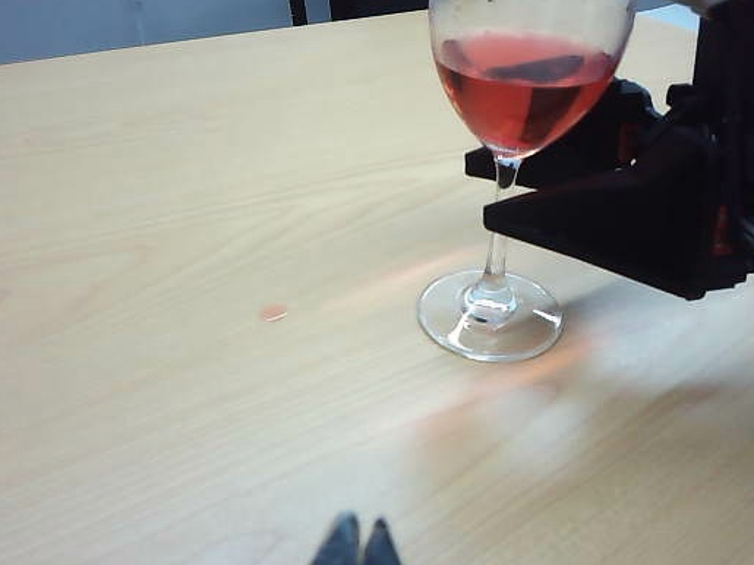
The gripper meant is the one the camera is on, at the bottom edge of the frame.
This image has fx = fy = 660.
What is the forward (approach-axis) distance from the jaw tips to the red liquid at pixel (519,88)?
roughly 15.7 centimetres
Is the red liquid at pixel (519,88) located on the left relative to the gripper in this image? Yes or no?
no
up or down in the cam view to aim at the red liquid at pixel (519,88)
up
